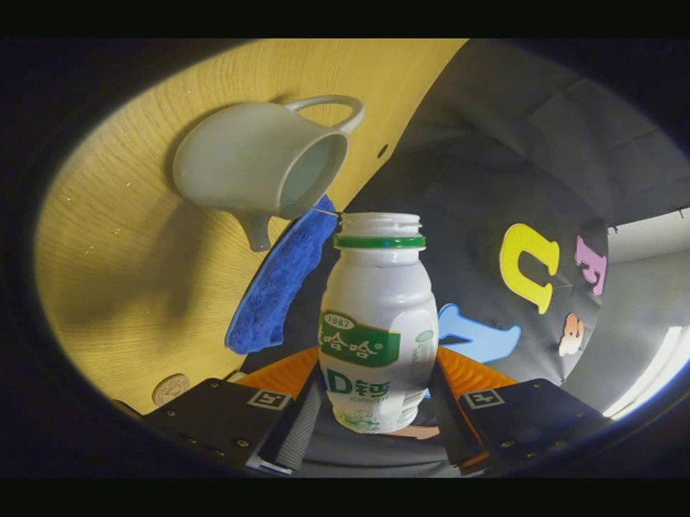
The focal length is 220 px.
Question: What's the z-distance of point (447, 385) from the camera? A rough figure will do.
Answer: about 8 cm

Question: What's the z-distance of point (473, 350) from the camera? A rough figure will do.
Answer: about 49 cm

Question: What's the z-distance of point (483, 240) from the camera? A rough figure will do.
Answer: about 53 cm

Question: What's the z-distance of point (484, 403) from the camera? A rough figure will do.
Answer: about 5 cm

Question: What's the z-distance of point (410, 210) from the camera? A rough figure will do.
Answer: about 56 cm

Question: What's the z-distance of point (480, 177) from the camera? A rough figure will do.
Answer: about 54 cm

